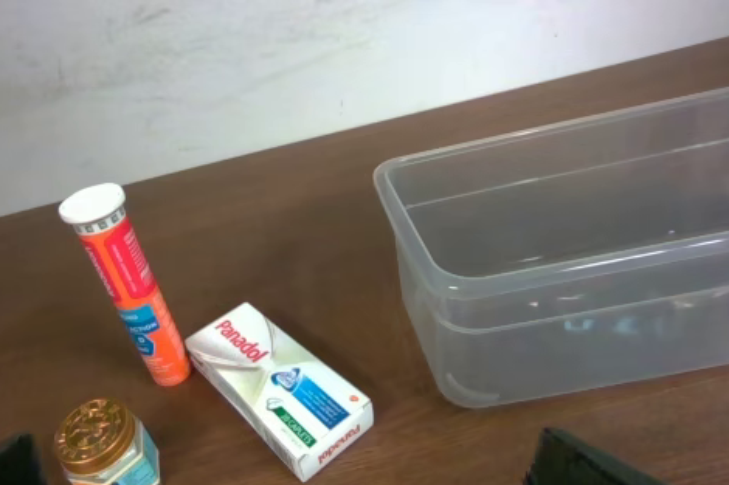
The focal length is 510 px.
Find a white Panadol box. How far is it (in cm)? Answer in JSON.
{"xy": [306, 409], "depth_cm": 26.7}
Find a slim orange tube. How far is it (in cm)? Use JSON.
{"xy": [92, 209], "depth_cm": 25.5}
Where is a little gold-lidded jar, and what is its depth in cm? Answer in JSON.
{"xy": [106, 448], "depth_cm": 24.3}
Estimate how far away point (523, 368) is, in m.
0.254
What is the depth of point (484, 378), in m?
0.256
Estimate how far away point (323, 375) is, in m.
0.283
